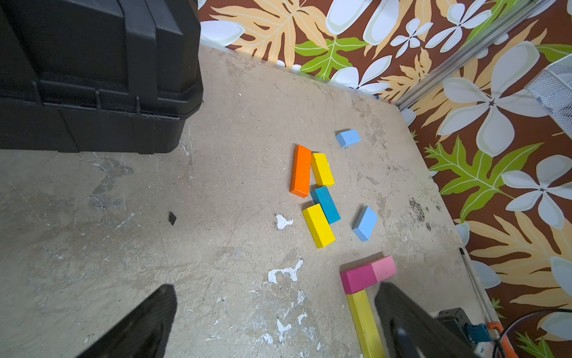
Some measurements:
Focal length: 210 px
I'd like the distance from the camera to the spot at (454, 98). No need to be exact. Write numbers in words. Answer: sixty-six centimetres
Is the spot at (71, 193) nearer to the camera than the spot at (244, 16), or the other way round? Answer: the spot at (71, 193)
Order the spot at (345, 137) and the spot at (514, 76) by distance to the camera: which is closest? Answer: the spot at (345, 137)
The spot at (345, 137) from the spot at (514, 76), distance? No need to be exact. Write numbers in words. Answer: forty-nine centimetres
